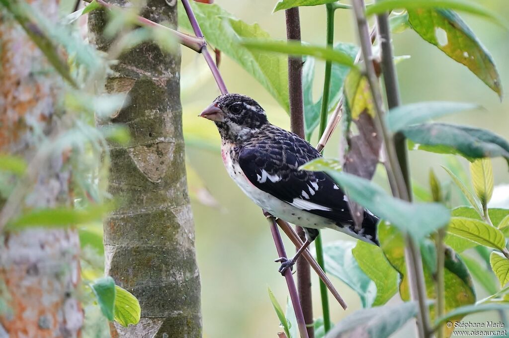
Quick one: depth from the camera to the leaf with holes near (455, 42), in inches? 28
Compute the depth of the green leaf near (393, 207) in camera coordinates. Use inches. 22
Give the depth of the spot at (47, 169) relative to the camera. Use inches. 24
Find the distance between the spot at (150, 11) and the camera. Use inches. 34
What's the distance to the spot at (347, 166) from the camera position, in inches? 25
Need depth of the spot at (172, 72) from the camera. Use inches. 34
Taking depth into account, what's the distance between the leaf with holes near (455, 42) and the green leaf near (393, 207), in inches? 9
